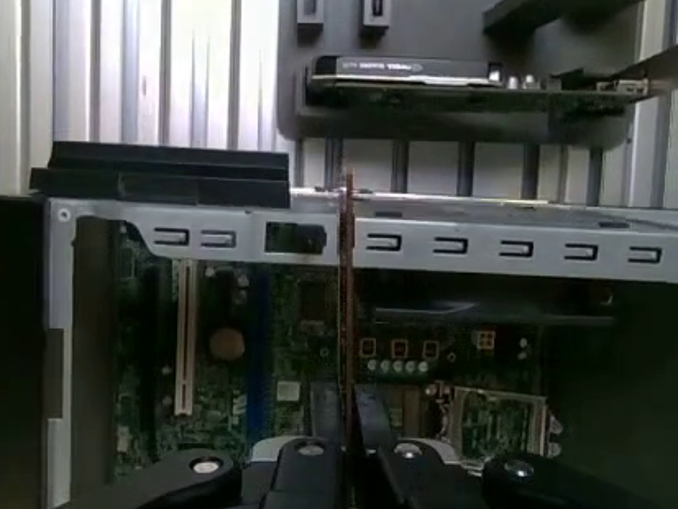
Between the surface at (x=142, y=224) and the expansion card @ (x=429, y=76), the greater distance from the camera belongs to the expansion card @ (x=429, y=76).
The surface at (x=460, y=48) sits 14.4 inches from the camera.
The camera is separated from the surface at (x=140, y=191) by 8.6 inches.
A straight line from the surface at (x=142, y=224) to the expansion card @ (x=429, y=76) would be 6.2 inches long.
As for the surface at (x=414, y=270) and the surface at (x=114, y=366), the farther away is the surface at (x=114, y=366).
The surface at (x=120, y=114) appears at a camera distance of 14.1 inches.
